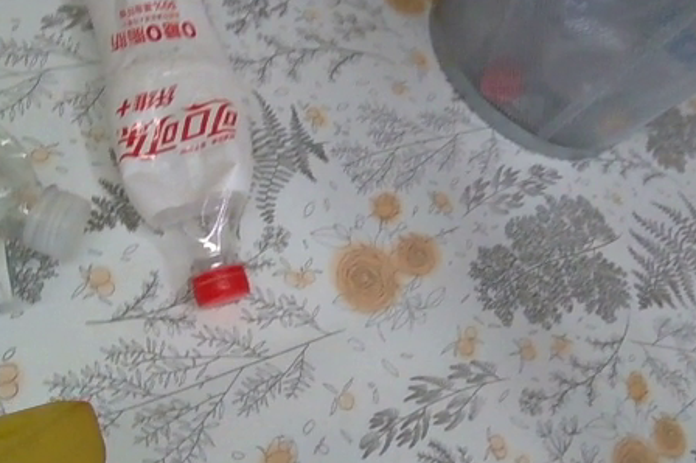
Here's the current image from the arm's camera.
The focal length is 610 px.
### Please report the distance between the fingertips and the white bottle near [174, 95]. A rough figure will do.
Distance from the claw tips to the white bottle near [174, 95] is estimated at 29 centimetres.

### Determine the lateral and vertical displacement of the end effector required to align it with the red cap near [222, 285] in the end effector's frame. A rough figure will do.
To center the red cap near [222, 285] on the tool axis, the gripper moves 9 centimetres left and 10 centimetres down.

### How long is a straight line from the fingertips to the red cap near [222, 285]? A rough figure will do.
Measured from the fingertips, the red cap near [222, 285] is 24 centimetres away.

